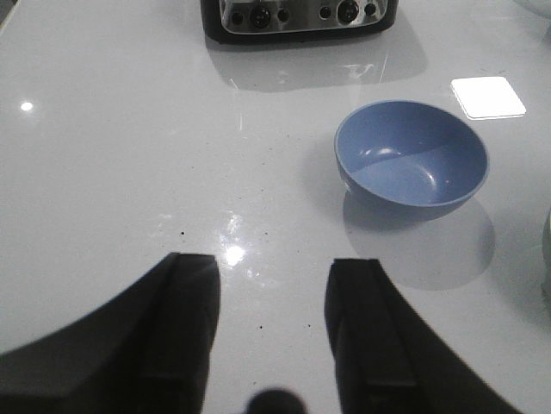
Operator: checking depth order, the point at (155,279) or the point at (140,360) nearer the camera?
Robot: It's the point at (140,360).
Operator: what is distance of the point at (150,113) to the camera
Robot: About 19.7 inches from the camera.
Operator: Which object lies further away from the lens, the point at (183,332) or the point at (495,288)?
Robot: That would be the point at (495,288).
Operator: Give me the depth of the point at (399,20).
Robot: It's roughly 24.8 inches from the lens.
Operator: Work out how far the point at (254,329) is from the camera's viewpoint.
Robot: 13.1 inches from the camera.
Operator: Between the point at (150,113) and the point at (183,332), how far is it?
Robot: About 17.8 inches, straight-line.
